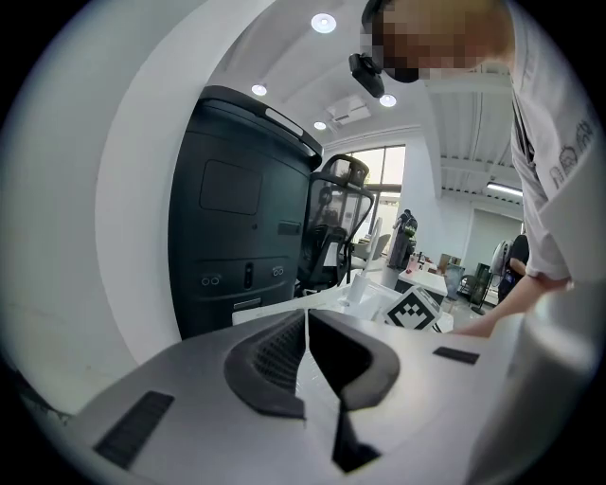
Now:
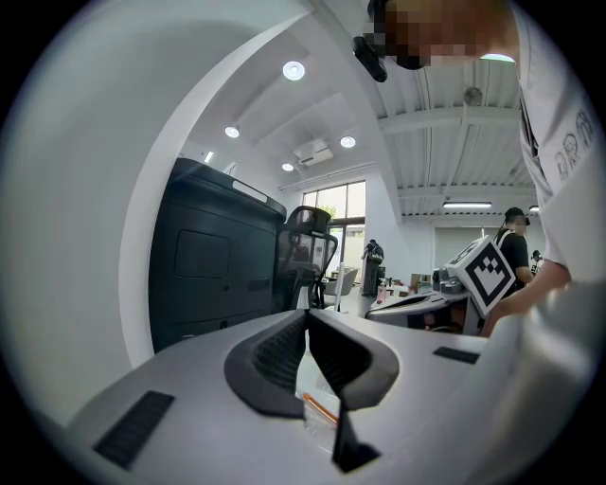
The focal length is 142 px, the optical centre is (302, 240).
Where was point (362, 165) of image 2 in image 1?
[402, 127]
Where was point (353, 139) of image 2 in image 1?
[394, 98]
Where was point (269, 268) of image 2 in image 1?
[300, 213]
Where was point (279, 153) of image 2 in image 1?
[311, 111]
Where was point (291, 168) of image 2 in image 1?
[323, 126]
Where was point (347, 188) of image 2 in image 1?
[384, 151]
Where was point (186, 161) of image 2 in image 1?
[215, 88]
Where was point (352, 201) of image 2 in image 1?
[389, 167]
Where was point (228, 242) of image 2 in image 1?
[259, 177]
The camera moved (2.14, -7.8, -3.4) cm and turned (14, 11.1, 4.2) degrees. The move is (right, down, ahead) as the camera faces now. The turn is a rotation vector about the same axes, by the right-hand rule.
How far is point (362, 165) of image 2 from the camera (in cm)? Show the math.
Same point in image 1: (402, 127)
Lens distortion: too large to triangulate
Estimated depth ≈ 441.6 cm
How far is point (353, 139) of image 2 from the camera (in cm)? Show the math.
Same point in image 1: (394, 98)
Lens distortion: too large to triangulate
Estimated depth ≈ 387.1 cm
